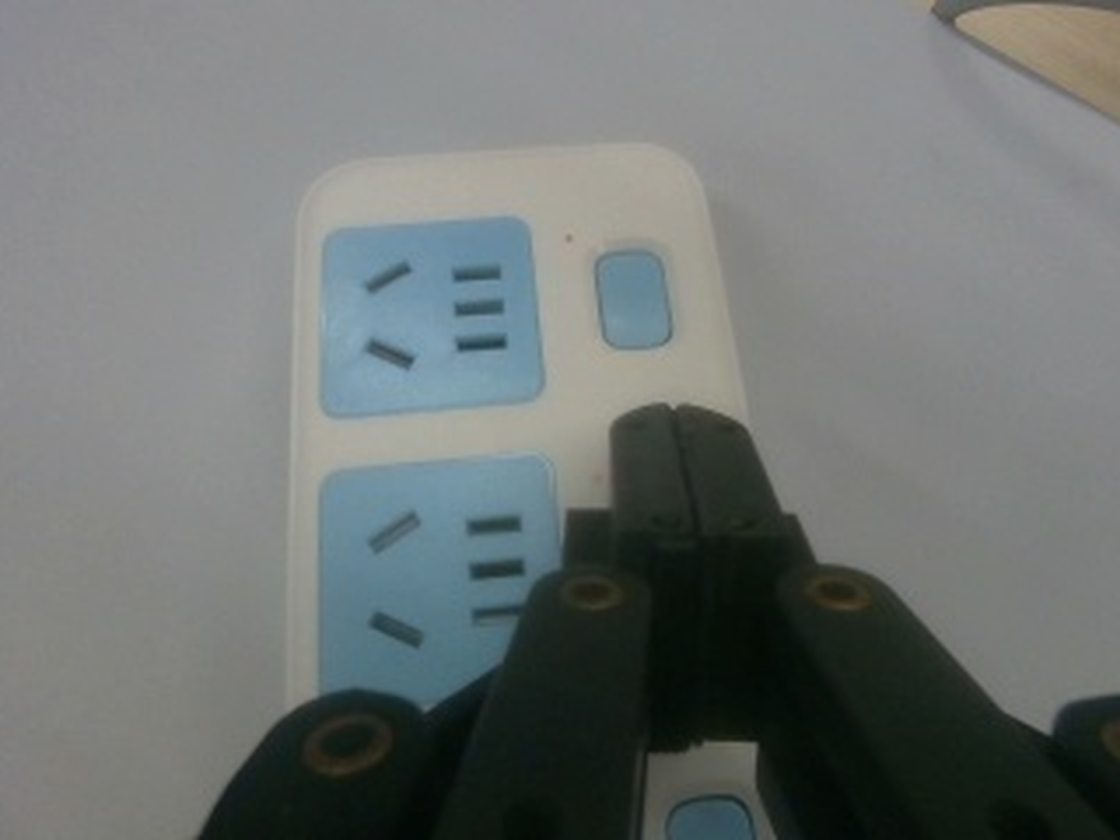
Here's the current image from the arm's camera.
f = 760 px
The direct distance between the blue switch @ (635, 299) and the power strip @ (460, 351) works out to 30 mm.
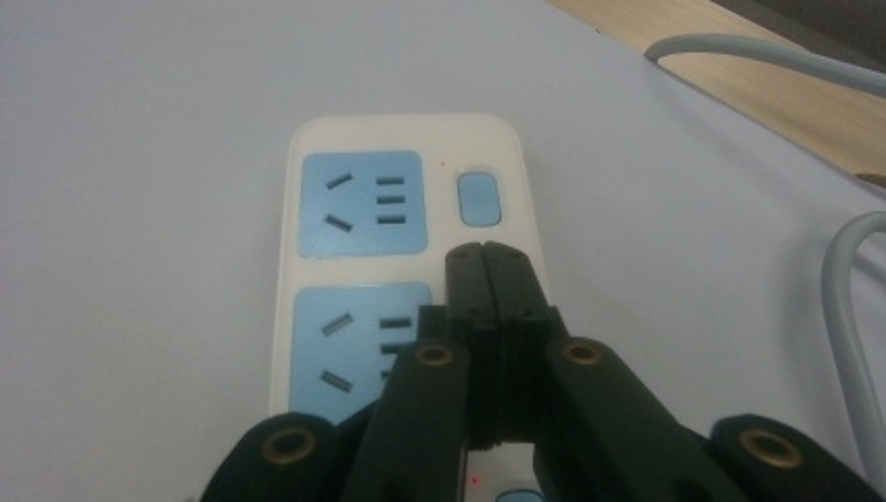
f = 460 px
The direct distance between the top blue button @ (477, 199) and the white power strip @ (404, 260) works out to 28 mm.
